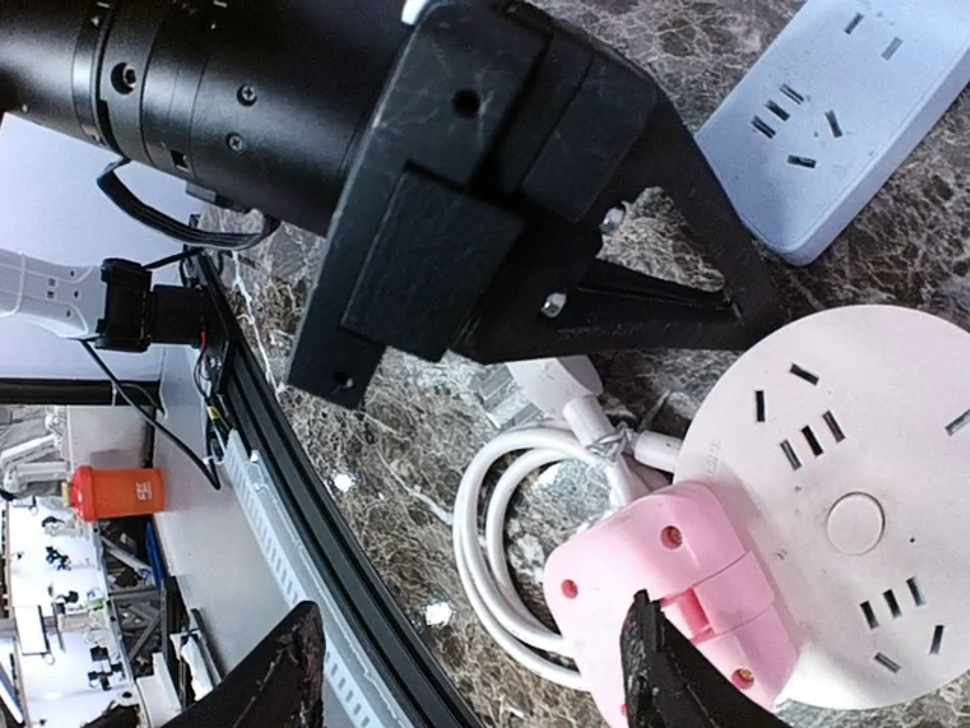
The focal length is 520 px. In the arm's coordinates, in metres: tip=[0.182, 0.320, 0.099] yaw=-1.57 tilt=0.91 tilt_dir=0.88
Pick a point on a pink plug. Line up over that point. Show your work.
Pink plug: pixel (667, 586)
Where the gripper would land: (573, 583)
Error right in the picture ≈ 0.024 m
Error up in the picture ≈ 0.003 m
Picture right, in the arm's axes = (cos(yaw), sin(yaw)) = (cos(-1.57), sin(-1.57)) = (0.001, -1.000)
Picture up, in the arm's axes = (-sin(yaw), cos(yaw)) = (1.000, 0.001)
Move = error right × picture right + error up × picture up = 0.024 × (0.001, -1.000) + 0.003 × (1.000, 0.001) = (0.003, -0.024) m
New position = tip + move = (0.182, 0.320) + (0.003, -0.024) = (0.185, 0.296) m
Distance to move = √(0.003² + (-0.024)²) = 0.024 m
Lined up to begin with (within 0.02 m)? 0.024 ≥ 0.02, so no
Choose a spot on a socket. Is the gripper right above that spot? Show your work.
Socket: pixel (864, 455)
Where the gripper would land: (573, 583)
Error right in the picture ≈ 0.065 m
Error up in the picture ≈ 0.031 m
Picture right, in the arm's axes = (cos(yaw), sin(yaw)) = (cos(-1.57), sin(-1.57)) = (0.001, -1.000)
Picture up, in the arm's axes = (-sin(yaw), cos(yaw)) = (1.000, 0.001)
Move = error right × picture right + error up × picture up = 0.065 × (0.001, -1.000) + 0.031 × (1.000, 0.001) = (0.031, -0.065) m
New position = tip + move = (0.182, 0.320) + (0.031, -0.065) = (0.213, 0.255) m
Distance to move = √(0.031² + (-0.065)²) = 0.072 m
Lined up (within 0.02 m)? 0.072 ≥ 0.02, so no
